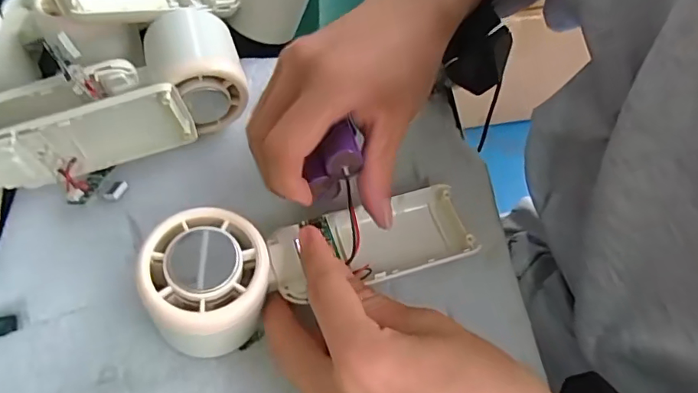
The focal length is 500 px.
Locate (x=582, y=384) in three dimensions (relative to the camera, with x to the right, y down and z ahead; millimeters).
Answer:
(114, 92, 252)

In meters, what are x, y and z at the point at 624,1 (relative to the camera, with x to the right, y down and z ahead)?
(0.152, -0.107, 0.282)

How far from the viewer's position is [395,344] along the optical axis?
0.184m

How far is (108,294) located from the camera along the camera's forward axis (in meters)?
0.259

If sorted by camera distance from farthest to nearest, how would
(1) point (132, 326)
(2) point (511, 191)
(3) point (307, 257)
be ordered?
(2) point (511, 191) → (1) point (132, 326) → (3) point (307, 257)

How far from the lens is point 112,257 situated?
0.271 m

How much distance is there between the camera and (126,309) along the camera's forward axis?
0.841 ft

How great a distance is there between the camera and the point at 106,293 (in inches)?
10.22

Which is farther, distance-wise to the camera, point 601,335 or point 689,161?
point 601,335

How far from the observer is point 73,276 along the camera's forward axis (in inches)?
10.32

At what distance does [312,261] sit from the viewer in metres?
0.220

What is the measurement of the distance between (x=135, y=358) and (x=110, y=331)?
0.021m

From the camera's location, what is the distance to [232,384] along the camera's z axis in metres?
0.238

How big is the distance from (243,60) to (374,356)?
244mm

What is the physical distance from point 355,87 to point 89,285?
17.3 centimetres

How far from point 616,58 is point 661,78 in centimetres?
6.1

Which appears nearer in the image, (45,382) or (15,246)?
(45,382)

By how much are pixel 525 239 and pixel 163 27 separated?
11.78 inches

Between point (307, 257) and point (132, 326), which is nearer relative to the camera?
point (307, 257)

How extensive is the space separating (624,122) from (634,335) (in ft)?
0.360

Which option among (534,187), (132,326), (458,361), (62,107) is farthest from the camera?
(534,187)

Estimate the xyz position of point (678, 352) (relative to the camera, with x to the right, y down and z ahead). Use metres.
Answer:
(0.155, 0.073, 0.244)

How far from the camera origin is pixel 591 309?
29.7 cm
